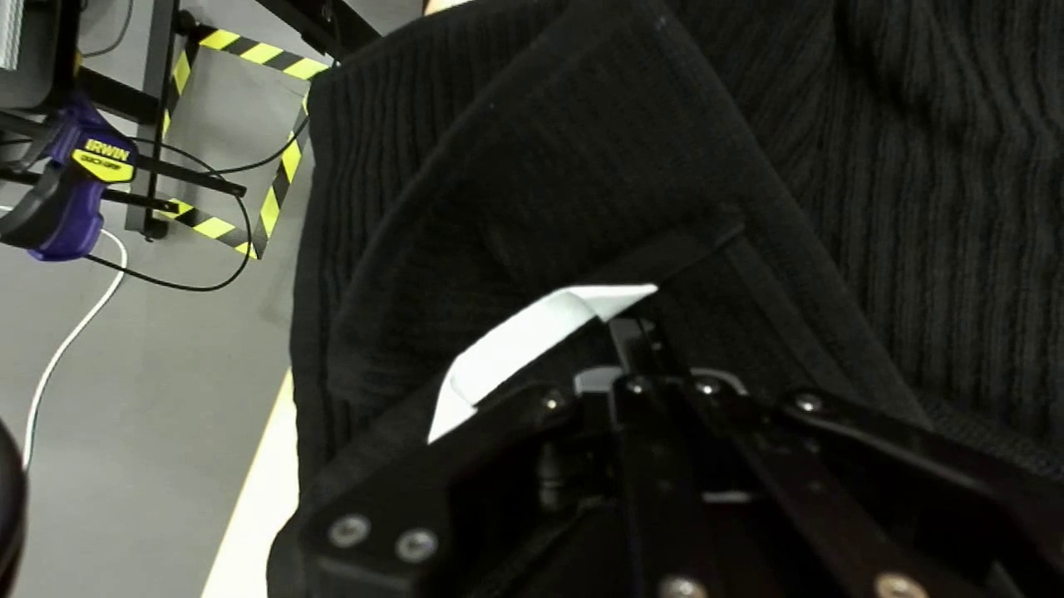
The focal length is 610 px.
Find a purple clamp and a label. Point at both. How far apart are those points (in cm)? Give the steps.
Purple clamp: at (76, 183), depth ~ 48.8 cm
Label: at (524, 340), depth ~ 17.2 cm
Difference in the image plane ~ 37.7 cm
Depth difference = 48.8 - 17.2 = 31.6 cm
Straight-line distance = sqrt(difference in the image plane**2 + depth difference**2) = sqrt(37.7**2 + 31.6**2) = 49.2 cm
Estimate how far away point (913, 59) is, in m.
0.167
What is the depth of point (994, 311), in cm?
16.6
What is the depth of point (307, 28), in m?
0.848
